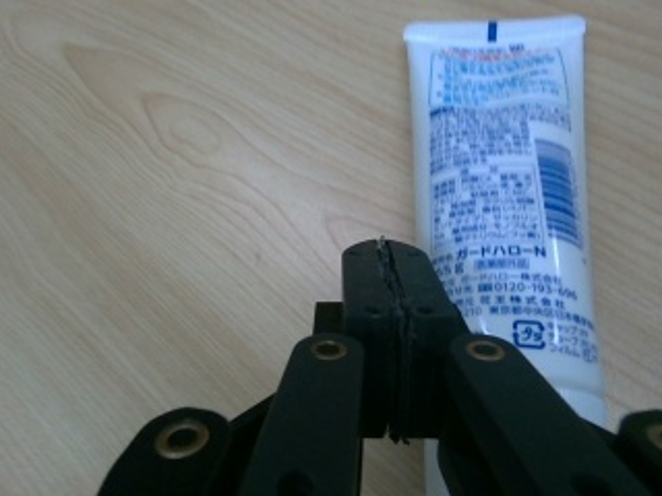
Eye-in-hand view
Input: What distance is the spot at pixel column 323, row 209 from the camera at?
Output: about 15.2 cm
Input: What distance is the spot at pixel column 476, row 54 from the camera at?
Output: about 15.3 cm
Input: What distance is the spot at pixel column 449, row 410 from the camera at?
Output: about 7.1 cm
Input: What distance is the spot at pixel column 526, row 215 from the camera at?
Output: about 12.2 cm
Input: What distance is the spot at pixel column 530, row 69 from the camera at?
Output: about 14.6 cm
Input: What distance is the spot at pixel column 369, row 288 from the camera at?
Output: about 8.6 cm
